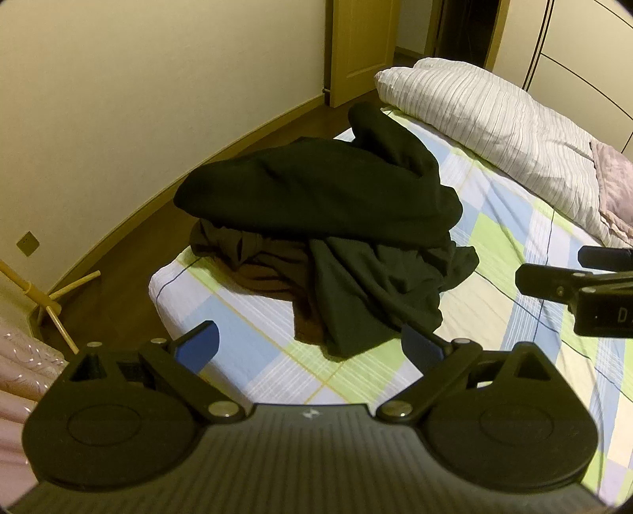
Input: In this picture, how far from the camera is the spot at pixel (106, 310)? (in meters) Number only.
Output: 0.996
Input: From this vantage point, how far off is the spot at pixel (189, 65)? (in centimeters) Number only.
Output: 93.5
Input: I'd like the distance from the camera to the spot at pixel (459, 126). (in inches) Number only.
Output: 25.9
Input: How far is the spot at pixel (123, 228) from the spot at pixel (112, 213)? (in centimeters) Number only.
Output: 10.9
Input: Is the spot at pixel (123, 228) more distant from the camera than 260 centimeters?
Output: no
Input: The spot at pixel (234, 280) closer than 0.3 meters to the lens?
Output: no
